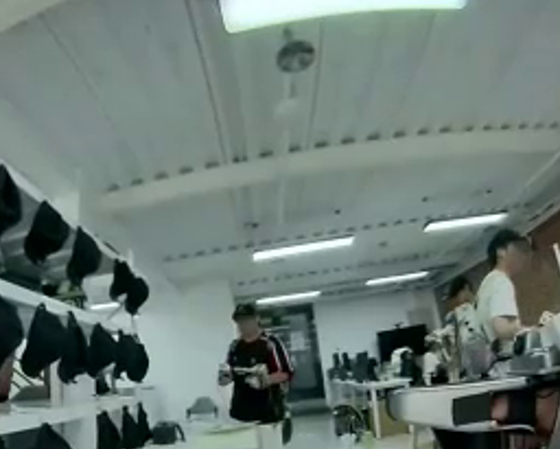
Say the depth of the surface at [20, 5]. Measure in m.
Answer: 1.077
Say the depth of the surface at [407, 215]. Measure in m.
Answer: 4.800
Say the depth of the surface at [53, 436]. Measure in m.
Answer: 0.714
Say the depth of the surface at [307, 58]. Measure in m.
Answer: 1.661
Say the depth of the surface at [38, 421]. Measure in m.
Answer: 0.703
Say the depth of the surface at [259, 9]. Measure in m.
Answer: 1.394
